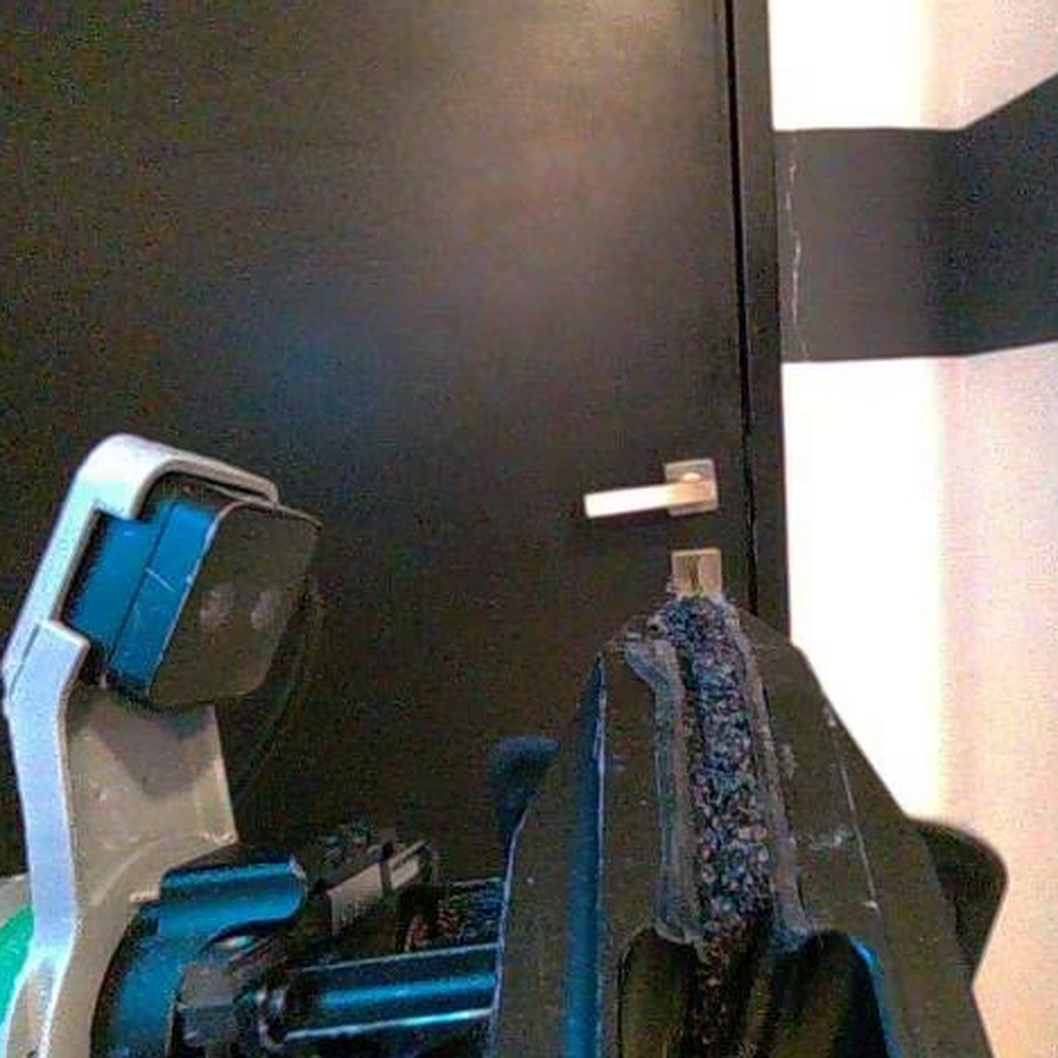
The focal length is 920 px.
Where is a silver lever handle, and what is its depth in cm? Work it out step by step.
Pixel: (688, 493)
Edge pixels: (583, 502), (715, 483)
Size in pixels = sqrt((715 - 583)^2 + (502 - 483)^2) = 133 px
Actual size: about 13.0 cm
Distance = focal length * actual size / size in pixels = 920 * 13.0 / 133 = 89.9 cm
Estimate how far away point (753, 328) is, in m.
0.891
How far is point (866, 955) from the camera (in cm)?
6.6
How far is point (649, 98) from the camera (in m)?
0.860
